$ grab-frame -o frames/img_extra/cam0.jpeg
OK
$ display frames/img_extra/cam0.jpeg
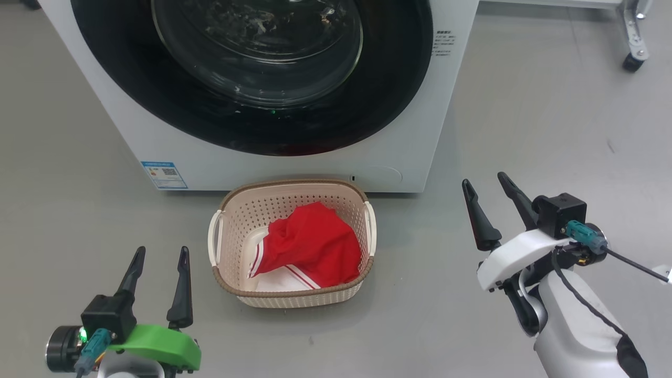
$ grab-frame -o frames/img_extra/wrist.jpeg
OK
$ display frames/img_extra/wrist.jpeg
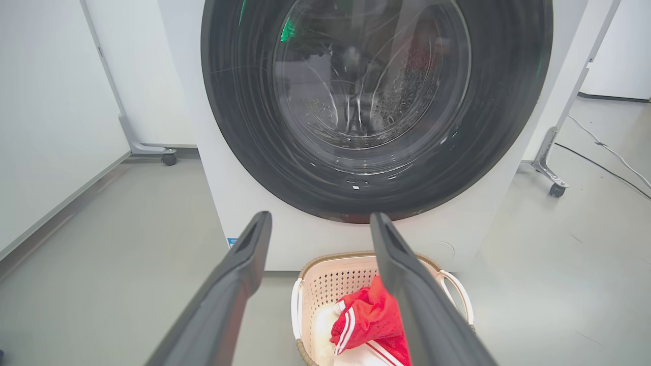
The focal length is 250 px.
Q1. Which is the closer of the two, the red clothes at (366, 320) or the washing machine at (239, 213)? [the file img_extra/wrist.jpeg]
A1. red clothes

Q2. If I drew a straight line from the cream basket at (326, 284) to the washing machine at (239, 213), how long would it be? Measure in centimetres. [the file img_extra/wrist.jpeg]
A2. 22.7

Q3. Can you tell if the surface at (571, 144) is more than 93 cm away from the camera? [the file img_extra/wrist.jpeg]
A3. yes

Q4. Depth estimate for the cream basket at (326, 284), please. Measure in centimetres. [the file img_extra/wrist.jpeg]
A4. 50.6

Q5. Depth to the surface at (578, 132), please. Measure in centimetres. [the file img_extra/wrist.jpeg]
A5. 157.2

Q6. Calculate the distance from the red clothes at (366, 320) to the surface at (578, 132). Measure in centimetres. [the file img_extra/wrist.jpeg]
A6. 207.5

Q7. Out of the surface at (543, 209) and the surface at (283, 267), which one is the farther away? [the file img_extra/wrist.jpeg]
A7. surface at (543, 209)

